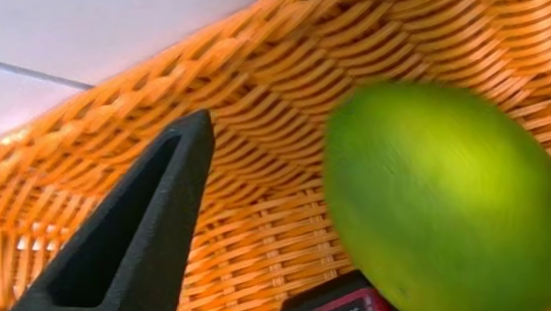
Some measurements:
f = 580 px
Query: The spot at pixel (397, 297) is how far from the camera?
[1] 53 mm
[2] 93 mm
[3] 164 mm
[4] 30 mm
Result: 3
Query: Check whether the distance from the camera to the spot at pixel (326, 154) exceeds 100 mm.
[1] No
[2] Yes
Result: 2
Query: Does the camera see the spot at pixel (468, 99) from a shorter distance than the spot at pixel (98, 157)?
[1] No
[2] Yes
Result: 2
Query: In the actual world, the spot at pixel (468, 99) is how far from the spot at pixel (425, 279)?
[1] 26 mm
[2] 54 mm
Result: 2
